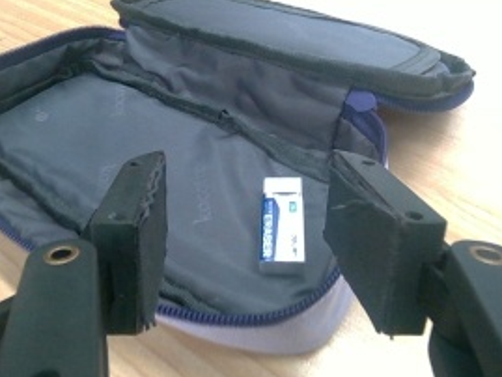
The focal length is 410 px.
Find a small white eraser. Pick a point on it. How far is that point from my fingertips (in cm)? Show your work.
Where the fingertips would meet: pixel (245, 183), depth ≈ 11.2 cm
Small white eraser: pixel (282, 219), depth ≈ 17.0 cm
Ahead = object depth − fingertip depth = 17.0 − 11.2 = 5.8 cm
Right of the fingertips ≈ 2.0 cm
Down from the fingertips ≈ 1.8 cm
Straight-line distance = √(ahead² + right² + down²) = √(5.8² + 2.0² + 1.8²) = 6.4 cm
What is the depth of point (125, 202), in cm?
7.8
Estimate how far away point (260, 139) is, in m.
0.214
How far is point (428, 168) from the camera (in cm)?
20.2
